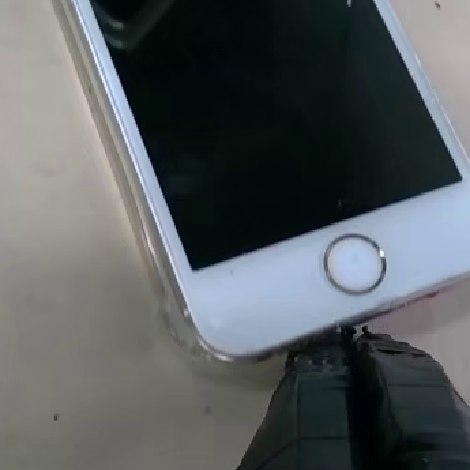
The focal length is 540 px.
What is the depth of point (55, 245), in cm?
9.4
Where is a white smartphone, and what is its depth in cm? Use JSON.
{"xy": [305, 195], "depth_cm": 9.6}
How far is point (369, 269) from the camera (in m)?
0.096
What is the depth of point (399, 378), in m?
0.076
